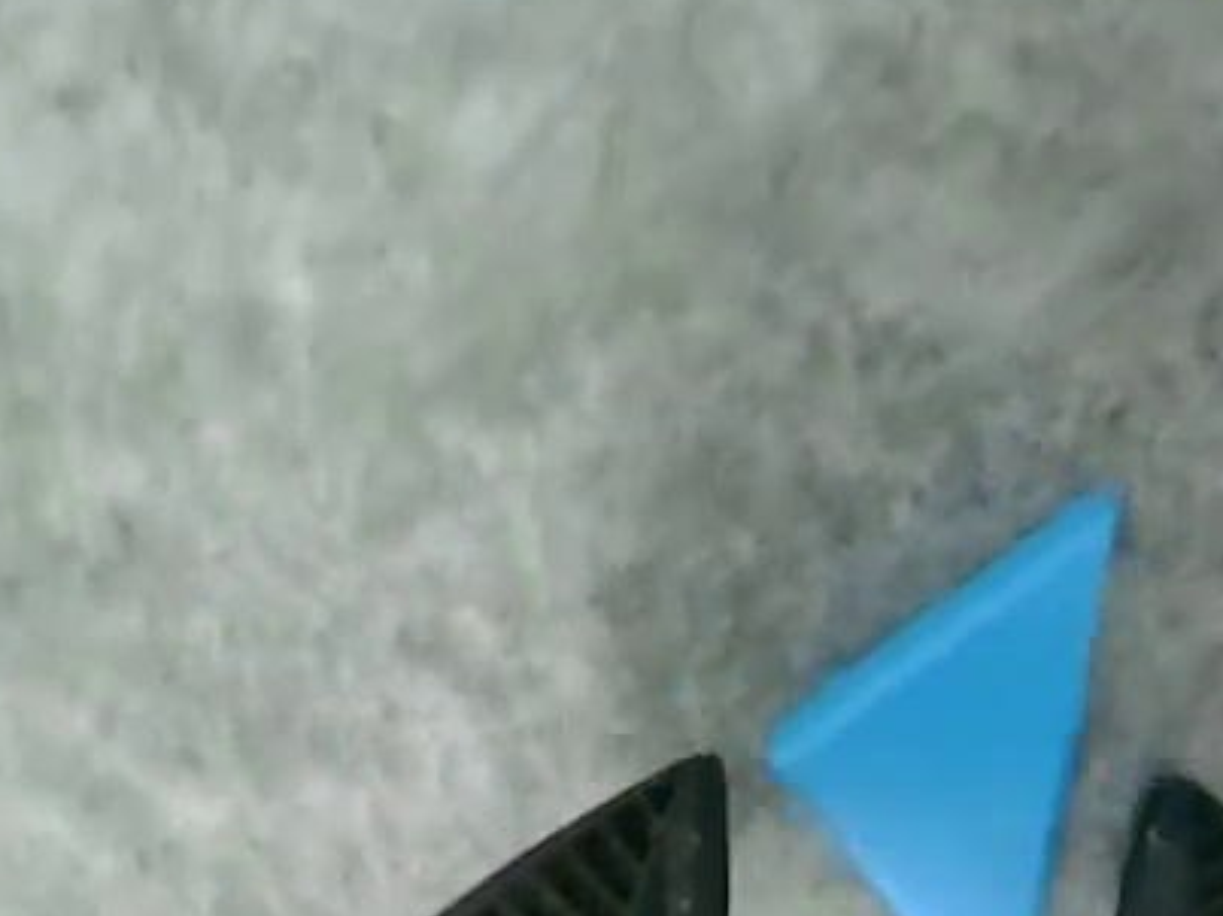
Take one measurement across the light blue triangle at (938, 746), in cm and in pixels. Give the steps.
True size: about 2.4 cm
Edges: (783, 717), (1075, 773)
Size in pixels = sqrt((1075 - 783)^2 + (773 - 717)^2) = 297 px
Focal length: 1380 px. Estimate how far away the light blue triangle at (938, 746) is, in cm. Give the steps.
Depth = focal length * true size / size in pixels = 1380 * 2.4 / 297 = 11.2 cm
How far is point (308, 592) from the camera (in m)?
0.116
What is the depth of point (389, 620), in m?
0.116
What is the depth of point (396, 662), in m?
0.117
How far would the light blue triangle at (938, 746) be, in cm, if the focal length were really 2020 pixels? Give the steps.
Depth = focal length * true size / size in pixels = 2020 * 2.4 / 297 = 16.3 cm
